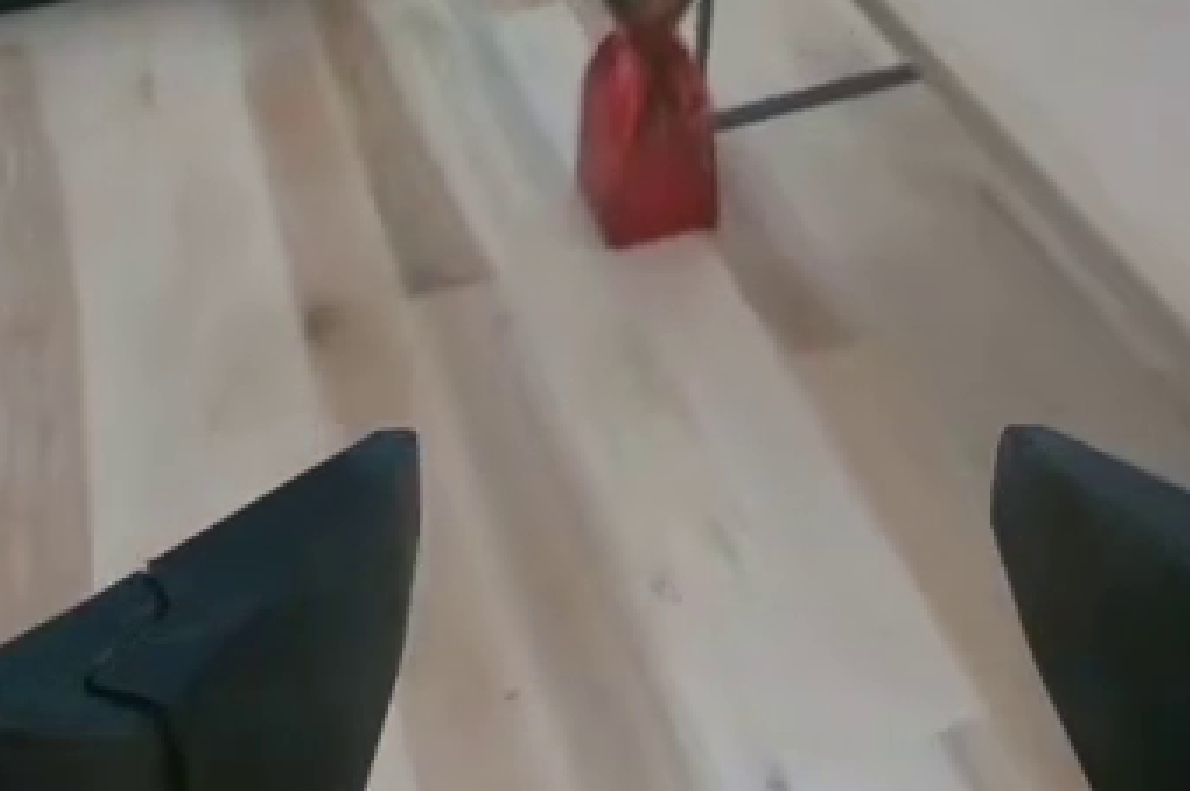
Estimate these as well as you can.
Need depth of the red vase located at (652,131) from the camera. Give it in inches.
18.1 in

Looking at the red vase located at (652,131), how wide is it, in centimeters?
5.2 cm

